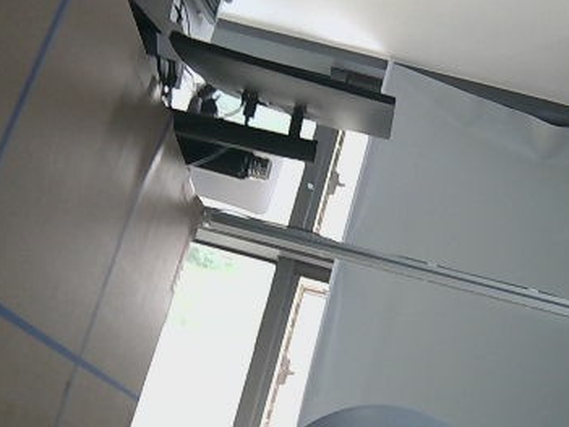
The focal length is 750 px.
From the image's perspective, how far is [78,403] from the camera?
3.569 ft

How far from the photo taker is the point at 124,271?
1144mm

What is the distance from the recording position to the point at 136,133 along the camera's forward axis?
3.495 ft

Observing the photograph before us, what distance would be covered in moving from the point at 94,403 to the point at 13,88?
1.934 ft

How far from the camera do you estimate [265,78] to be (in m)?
1.060

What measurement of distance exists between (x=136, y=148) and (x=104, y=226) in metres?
0.124

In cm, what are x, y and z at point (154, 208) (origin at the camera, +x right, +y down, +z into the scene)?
(-20.7, -0.7, 122.4)

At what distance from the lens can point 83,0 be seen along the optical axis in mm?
821

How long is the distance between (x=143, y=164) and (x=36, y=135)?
1.118 ft

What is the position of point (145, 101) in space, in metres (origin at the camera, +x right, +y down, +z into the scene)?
(-0.191, -0.153, 1.065)

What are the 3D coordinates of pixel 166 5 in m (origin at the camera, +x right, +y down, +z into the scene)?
(-0.180, -0.316, 1.195)

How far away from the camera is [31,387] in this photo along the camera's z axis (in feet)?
2.988

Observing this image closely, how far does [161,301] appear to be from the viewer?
4.528 feet

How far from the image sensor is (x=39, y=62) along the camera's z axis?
76.1 centimetres

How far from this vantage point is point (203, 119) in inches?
50.07

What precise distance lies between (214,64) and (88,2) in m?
0.260
